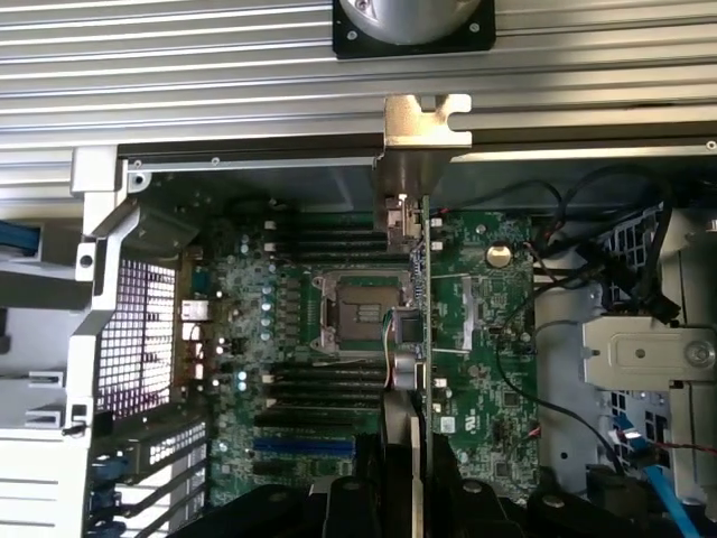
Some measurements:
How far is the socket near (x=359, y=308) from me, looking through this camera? 15.5 inches.
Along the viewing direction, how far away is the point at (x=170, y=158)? 10.5 inches.
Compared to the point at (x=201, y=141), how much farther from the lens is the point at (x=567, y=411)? 3.4 inches.
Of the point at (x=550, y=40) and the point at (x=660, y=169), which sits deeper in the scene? The point at (x=550, y=40).
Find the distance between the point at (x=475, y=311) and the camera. 13.0 inches.
